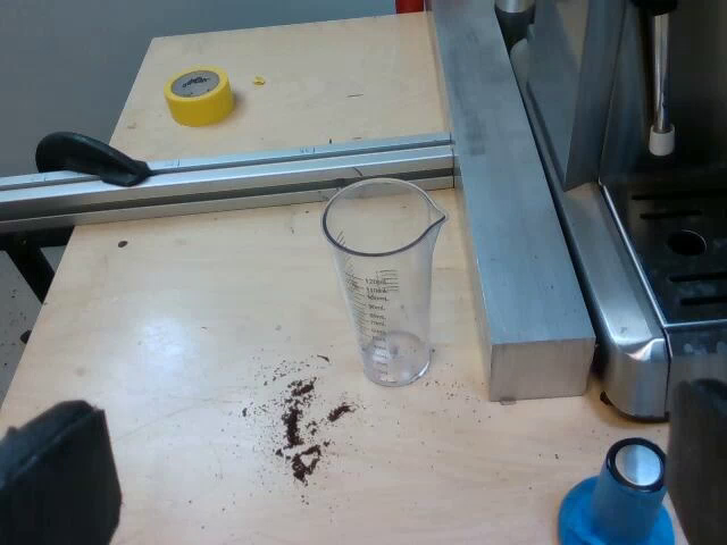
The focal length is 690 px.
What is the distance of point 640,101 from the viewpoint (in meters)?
0.363

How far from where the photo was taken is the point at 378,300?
1.070 ft

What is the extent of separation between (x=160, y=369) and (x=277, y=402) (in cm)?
7.8

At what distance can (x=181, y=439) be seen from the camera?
1.240 ft

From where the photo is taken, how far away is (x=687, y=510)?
0.114m

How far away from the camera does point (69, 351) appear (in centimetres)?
42.9

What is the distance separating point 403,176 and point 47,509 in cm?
40.9

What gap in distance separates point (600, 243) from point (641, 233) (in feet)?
0.071

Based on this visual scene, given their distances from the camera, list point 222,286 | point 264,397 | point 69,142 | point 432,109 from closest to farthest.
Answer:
1. point 264,397
2. point 222,286
3. point 69,142
4. point 432,109

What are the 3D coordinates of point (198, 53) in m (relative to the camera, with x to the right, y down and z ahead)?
(-0.167, -0.226, 0.664)

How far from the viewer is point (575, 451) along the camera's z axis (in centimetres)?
35.1

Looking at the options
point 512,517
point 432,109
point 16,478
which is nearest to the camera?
point 16,478

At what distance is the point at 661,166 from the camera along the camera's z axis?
0.392 m

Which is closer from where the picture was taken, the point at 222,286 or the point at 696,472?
the point at 696,472

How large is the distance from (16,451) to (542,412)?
308mm

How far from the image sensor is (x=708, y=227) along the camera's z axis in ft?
1.200

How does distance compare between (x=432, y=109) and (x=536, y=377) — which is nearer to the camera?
(x=536, y=377)

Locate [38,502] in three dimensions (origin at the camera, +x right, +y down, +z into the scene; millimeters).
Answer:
(-46, 29, 96)

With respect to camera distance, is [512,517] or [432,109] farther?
[432,109]

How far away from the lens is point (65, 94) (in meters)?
0.883

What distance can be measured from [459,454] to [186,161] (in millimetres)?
291

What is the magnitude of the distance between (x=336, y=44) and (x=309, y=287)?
0.309 metres

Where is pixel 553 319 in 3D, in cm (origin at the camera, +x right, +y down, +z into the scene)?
(9.0, 1.5, 34.2)
